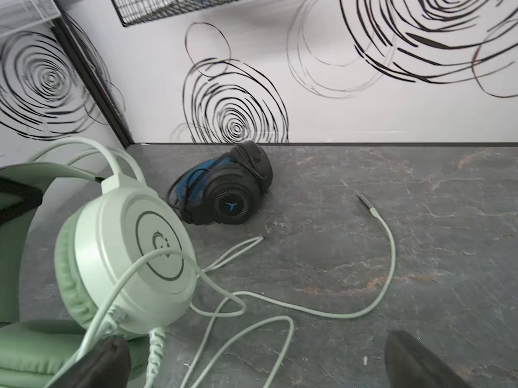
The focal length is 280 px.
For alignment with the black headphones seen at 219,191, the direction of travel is left.
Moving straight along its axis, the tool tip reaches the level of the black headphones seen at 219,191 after 33.1 centimetres.
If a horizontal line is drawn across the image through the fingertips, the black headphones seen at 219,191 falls above it.
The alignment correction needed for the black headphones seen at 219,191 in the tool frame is 5.4 centimetres left and 11.5 centimetres down.
